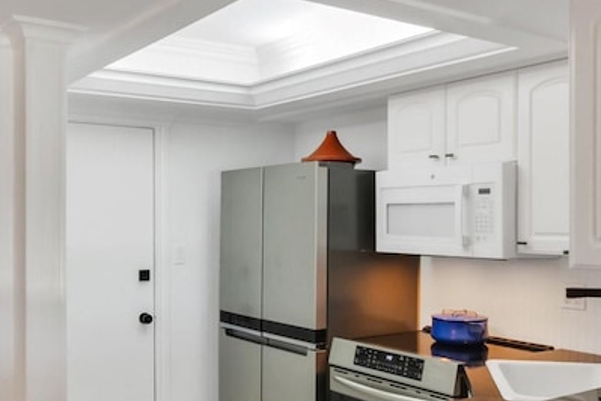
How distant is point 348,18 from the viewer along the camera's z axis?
3504mm

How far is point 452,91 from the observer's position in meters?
3.28

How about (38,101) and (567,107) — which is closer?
(38,101)

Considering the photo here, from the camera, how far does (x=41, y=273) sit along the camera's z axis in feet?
7.69

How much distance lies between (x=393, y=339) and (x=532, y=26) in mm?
1602

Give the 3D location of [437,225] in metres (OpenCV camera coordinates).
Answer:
(0.60, 0.11, 3.23)

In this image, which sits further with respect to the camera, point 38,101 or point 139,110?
point 139,110

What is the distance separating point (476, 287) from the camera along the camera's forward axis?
3.52 meters

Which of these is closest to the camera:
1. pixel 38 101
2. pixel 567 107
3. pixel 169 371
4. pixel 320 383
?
pixel 38 101

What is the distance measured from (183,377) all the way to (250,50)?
6.30 feet

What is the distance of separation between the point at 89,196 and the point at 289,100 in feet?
4.03

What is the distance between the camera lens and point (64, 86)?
2.42 m

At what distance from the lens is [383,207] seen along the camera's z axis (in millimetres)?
3502

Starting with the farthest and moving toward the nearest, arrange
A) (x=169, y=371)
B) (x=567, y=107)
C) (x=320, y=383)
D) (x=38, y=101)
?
(x=169, y=371)
(x=320, y=383)
(x=567, y=107)
(x=38, y=101)

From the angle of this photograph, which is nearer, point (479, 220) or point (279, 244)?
point (479, 220)

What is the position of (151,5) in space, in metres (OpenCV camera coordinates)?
(-0.44, -0.57, 2.15)

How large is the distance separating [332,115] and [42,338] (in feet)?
7.80

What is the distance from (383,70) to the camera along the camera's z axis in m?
3.23

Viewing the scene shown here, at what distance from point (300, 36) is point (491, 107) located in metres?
1.12

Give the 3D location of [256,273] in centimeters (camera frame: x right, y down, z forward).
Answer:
(-23, 39, 385)

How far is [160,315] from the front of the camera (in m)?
4.19

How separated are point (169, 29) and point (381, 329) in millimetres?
1924

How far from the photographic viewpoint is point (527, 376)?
2795mm
